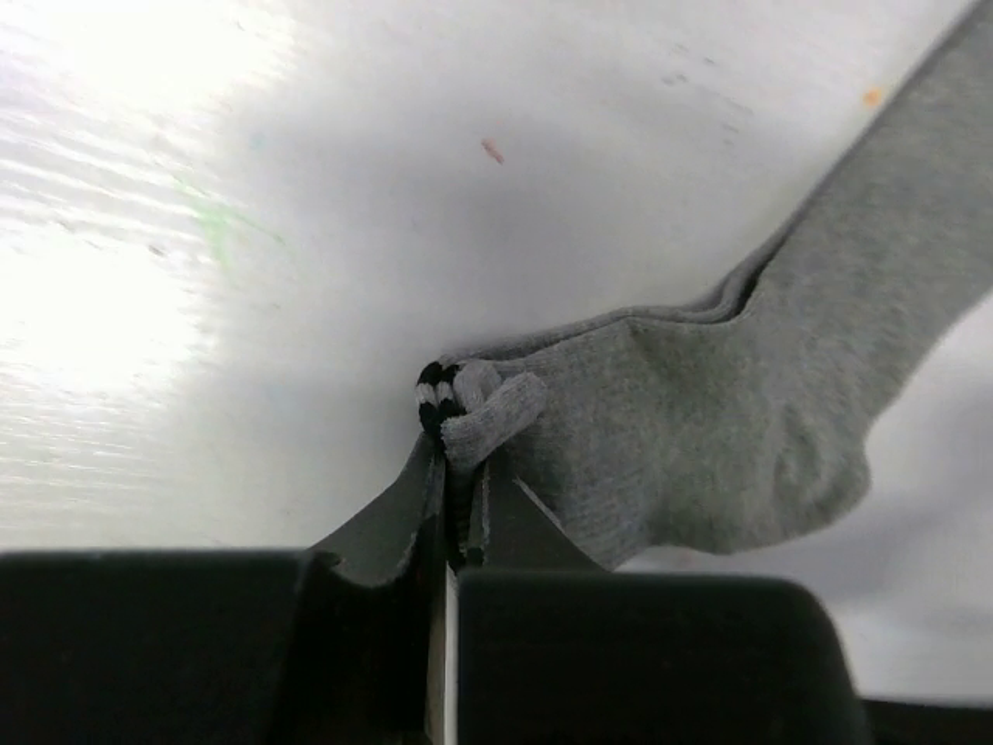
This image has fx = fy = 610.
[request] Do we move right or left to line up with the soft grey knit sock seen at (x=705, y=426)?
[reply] right
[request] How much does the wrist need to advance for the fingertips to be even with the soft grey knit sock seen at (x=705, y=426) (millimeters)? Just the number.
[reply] 26
